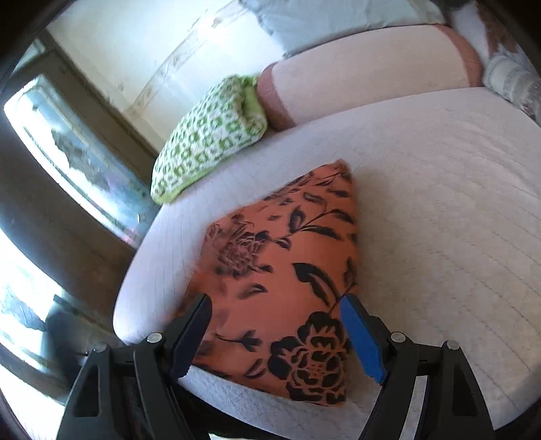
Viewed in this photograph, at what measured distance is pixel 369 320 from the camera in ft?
0.28

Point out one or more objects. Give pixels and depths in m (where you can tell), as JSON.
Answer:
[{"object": "bed", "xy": [440, 203]}, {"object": "cloth", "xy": [287, 264]}, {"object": "pink bolster", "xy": [365, 68], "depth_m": 0.389}, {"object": "green-and-white pillow", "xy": [210, 135], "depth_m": 0.542}]

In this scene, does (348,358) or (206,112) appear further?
(206,112)

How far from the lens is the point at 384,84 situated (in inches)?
15.19

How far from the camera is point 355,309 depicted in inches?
3.77

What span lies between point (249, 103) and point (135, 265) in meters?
0.64

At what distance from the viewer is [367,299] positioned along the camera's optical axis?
20.1 centimetres

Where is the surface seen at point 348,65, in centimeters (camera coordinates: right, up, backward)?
(20.6, 47.8, -41.0)

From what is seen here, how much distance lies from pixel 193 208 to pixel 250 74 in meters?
0.65

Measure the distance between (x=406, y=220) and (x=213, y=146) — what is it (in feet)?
1.75

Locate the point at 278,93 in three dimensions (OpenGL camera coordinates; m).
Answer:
(0.012, 0.443, -0.535)

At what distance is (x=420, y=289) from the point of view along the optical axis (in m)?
0.17

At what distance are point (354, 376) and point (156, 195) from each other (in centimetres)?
77.9

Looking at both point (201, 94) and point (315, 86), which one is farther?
point (201, 94)

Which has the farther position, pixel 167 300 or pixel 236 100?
pixel 236 100

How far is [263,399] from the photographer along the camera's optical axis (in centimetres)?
18.6

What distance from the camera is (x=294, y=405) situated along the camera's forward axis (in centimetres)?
16.8

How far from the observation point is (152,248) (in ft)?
1.92
